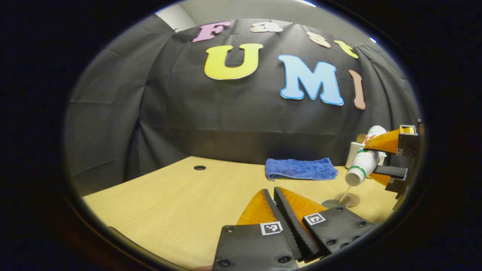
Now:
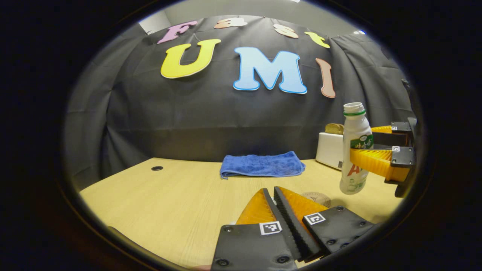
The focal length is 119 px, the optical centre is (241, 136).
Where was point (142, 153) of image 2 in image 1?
[178, 150]
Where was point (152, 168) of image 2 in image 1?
[194, 167]
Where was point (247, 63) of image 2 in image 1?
[292, 72]
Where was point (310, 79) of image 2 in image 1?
[345, 90]
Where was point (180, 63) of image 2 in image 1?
[226, 65]
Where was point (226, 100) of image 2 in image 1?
[273, 106]
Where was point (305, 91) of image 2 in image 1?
[342, 102]
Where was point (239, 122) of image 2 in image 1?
[284, 128]
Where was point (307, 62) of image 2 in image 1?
[342, 74]
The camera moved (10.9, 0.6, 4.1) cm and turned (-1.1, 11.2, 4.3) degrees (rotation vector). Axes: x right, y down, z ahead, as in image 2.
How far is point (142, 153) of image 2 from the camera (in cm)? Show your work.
In image 1: (178, 150)
Lens distortion: too large to triangulate
Estimated depth: about 54.3 cm
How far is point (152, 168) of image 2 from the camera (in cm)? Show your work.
In image 1: (194, 167)
Lens distortion: too large to triangulate
Estimated depth: about 42.6 cm
